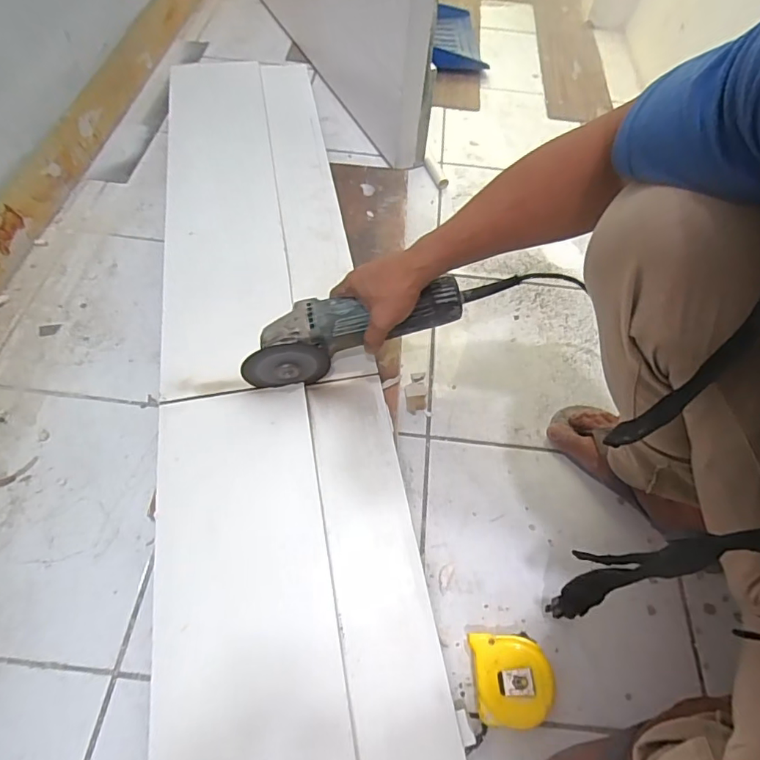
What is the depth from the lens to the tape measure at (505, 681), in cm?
48.6
